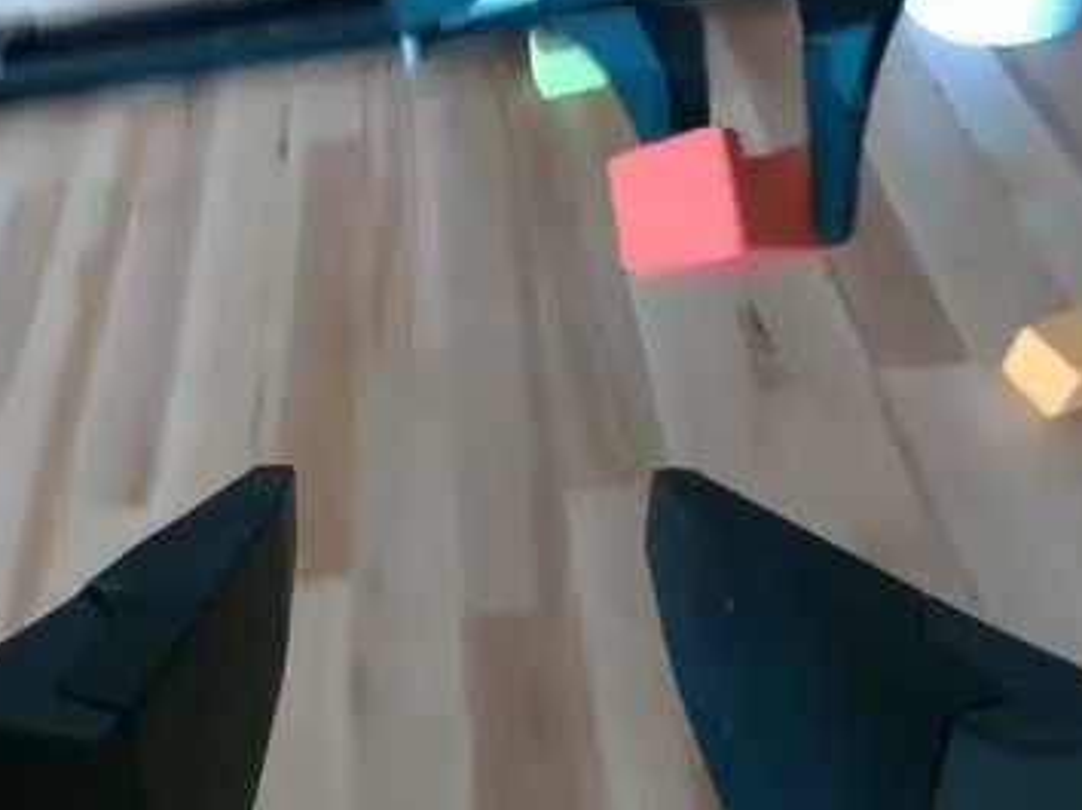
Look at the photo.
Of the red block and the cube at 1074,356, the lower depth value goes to the red block.
